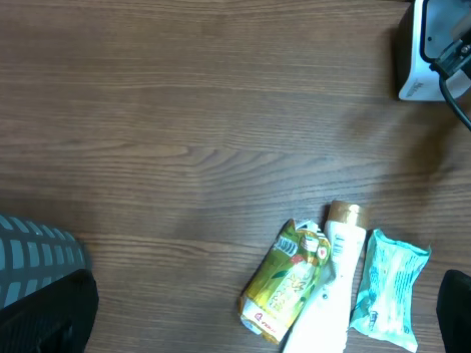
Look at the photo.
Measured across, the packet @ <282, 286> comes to 0.065 metres.
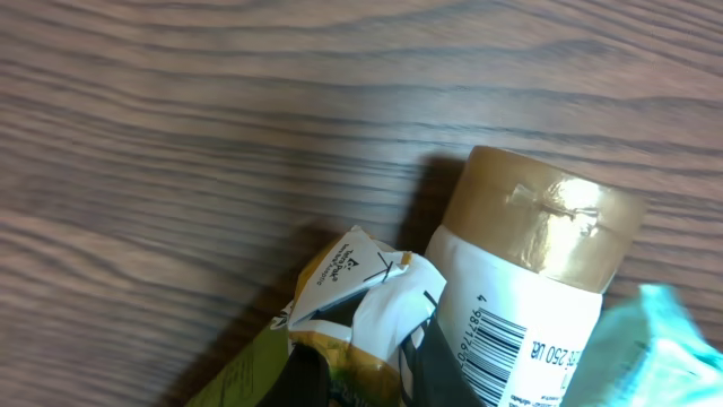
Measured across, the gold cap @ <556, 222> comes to 0.024 metres.
